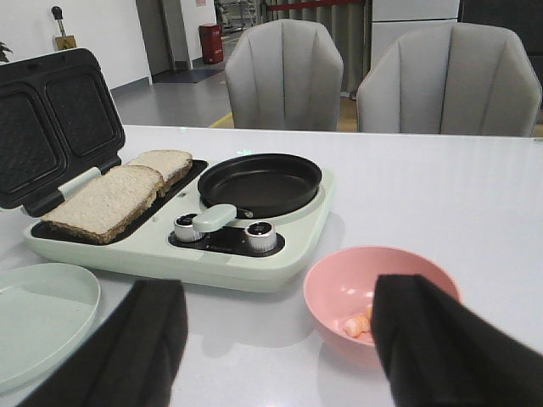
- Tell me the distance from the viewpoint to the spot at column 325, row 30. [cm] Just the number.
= 173.0
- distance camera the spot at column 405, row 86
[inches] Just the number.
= 49.6
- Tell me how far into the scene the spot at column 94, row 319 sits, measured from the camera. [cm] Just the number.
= 43.5
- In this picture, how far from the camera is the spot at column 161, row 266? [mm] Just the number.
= 444
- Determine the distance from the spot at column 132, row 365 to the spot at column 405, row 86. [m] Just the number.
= 1.310
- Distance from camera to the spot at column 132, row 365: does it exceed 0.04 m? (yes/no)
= Yes.
